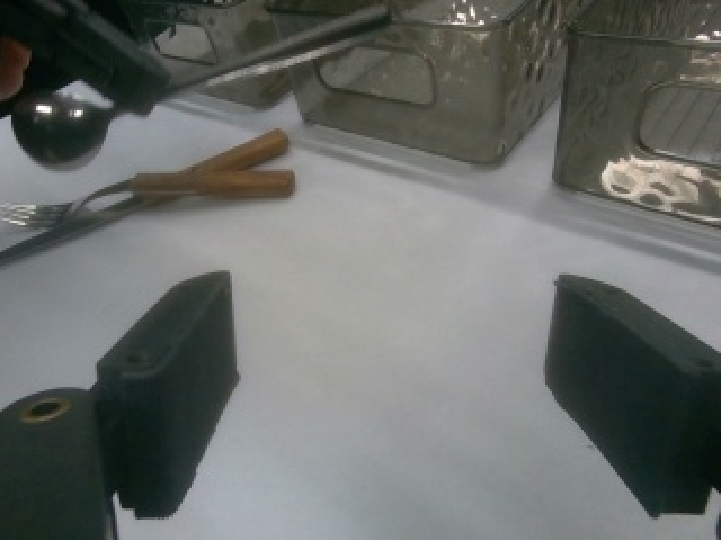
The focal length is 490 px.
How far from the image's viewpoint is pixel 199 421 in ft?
0.264

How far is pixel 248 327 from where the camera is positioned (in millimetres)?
218

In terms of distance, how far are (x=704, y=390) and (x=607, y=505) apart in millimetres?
102

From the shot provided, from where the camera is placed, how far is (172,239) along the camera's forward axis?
273mm

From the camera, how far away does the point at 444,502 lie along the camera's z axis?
15.4 cm

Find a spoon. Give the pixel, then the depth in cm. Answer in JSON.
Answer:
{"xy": [55, 127], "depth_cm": 24.0}

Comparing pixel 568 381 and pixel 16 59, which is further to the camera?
pixel 16 59

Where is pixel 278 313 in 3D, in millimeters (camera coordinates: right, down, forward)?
(-37, 20, 221)

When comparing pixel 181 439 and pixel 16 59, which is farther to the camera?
pixel 16 59

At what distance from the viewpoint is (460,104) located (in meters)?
0.248

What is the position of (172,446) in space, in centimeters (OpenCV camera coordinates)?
(-2.7, 2.5, 6.9)

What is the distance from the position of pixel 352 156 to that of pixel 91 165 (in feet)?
0.655

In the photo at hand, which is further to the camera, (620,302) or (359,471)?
(359,471)

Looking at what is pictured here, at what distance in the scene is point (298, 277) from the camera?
0.235 m

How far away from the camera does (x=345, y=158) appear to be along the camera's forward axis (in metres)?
0.302

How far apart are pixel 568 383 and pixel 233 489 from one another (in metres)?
0.125

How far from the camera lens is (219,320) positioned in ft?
0.297

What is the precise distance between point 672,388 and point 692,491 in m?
0.016
